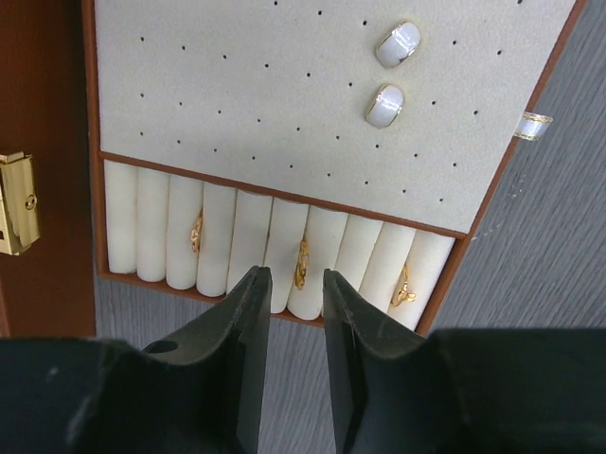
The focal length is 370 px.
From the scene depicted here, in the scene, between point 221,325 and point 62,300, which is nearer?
point 221,325

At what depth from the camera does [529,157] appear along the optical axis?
0.152 m

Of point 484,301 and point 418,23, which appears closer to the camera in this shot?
point 418,23

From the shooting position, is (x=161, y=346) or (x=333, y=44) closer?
(x=161, y=346)

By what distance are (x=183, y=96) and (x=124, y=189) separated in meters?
0.049

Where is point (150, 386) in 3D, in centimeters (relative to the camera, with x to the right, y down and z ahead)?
(-1.6, 1.6, 3.8)

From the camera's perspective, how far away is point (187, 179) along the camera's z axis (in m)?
0.149

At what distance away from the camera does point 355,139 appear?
133mm

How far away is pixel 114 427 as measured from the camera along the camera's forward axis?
32mm

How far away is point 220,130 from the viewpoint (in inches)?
5.37

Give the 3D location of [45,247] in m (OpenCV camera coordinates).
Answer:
(-0.108, 0.008, 0.154)

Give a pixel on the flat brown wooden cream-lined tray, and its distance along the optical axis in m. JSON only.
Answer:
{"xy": [237, 85], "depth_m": 0.129}

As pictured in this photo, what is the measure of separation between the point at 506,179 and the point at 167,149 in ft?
0.458

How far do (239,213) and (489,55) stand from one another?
105mm

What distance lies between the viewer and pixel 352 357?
2.58 inches

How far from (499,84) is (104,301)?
217 mm

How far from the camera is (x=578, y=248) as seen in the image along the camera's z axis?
0.553ft

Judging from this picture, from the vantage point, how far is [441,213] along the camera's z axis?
0.142m
